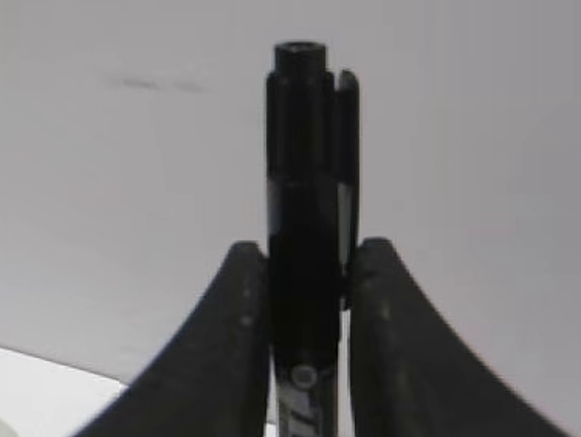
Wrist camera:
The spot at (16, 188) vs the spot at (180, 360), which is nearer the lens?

The spot at (180, 360)

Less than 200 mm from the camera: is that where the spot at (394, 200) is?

No

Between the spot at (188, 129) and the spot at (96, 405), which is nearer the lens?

The spot at (188, 129)

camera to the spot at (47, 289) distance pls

Roughly 398 mm

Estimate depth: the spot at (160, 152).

Roughly 330 mm

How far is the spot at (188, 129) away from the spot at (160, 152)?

Roughly 20 mm

